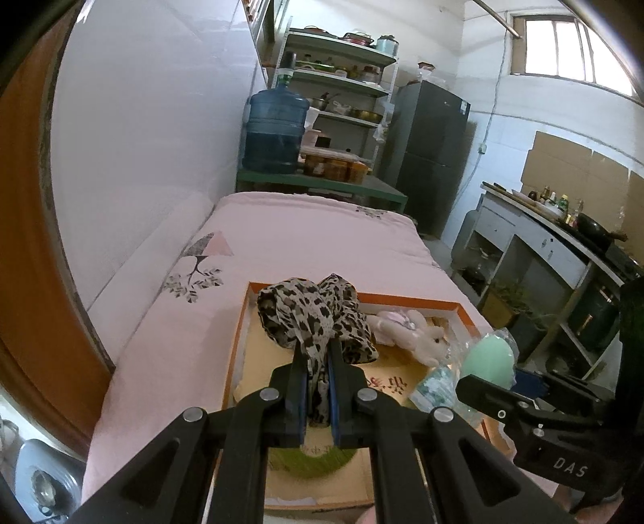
Input: I'm wondering how far the spot at pixel (194, 152) is from the spot at pixel (223, 136).
A: 257 mm B: 79 mm C: 143 mm
Output: A
Input: I want to know how far the spot at pixel (170, 349) is from the camera.
A: 56 mm B: 214 mm C: 110 mm
Output: B
Input: Does the spot at pixel (223, 136) appear closer to the camera than the spot at pixel (445, 143) in this picture?
A: Yes B: No
Output: A
Input: In the actual world, the spot at pixel (281, 163) is how far from the spot at pixel (265, 407)?
A: 558 mm B: 138 mm C: 277 mm D: 1124 mm
Output: D
Input: Distance from camera to the spot at pixel (281, 163): does it exceed 2000 mm?
A: No B: Yes
Output: A
Input: How far does the camera sit from the spot at pixel (265, 407)?
A: 22 mm B: 72 mm C: 40 mm D: 12 mm
Output: B
Input: From where this photo was taken, how far away is the spot at pixel (194, 152)?
A: 380 mm B: 196 mm
Output: A
